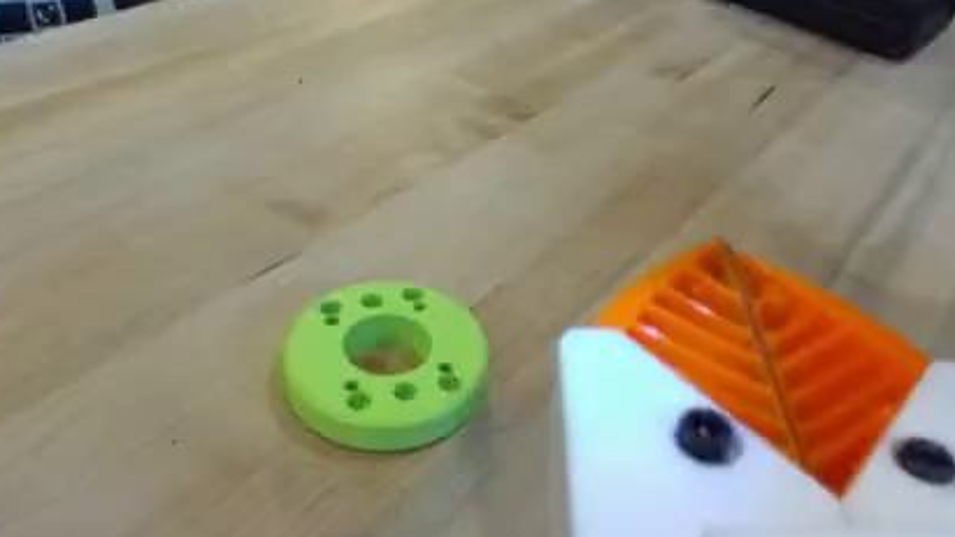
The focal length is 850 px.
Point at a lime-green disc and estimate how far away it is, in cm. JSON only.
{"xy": [382, 366], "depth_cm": 38.0}
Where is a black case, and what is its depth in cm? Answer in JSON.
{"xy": [879, 10], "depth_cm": 73.4}
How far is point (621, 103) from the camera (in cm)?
62.7
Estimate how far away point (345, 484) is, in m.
0.333
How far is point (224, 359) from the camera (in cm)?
37.9
